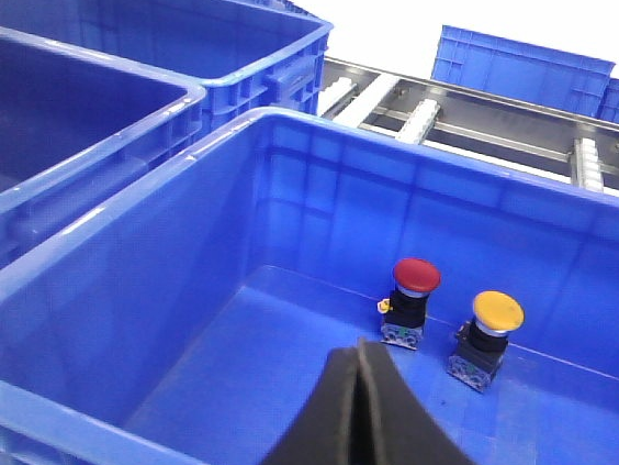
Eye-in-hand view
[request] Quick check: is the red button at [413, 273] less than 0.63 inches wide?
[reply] Nope
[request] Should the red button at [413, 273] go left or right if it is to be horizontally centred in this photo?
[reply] left
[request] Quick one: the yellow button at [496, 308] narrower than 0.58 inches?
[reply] Nope
